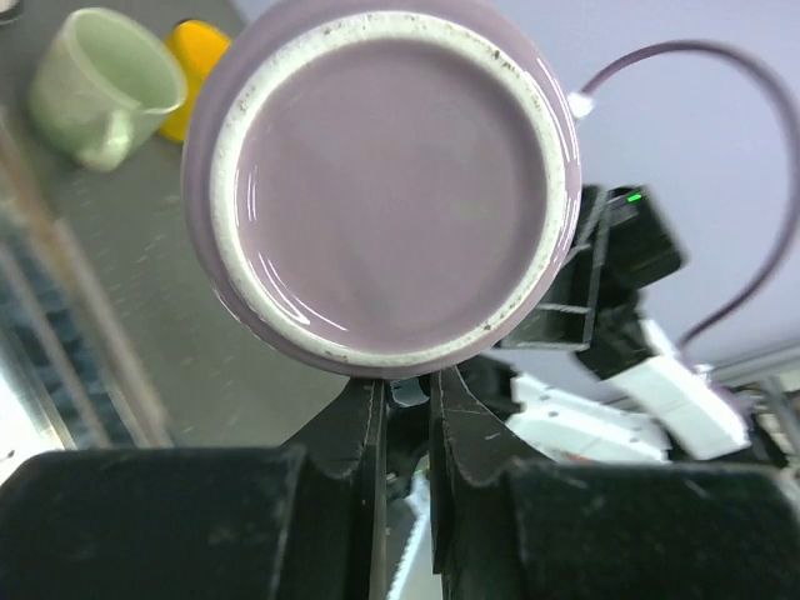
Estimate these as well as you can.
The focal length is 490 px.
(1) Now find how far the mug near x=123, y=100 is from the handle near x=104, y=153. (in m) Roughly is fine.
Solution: 0.04 m.
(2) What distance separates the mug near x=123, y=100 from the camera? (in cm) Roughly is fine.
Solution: 35 cm.
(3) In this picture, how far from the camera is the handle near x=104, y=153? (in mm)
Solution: 344 mm.
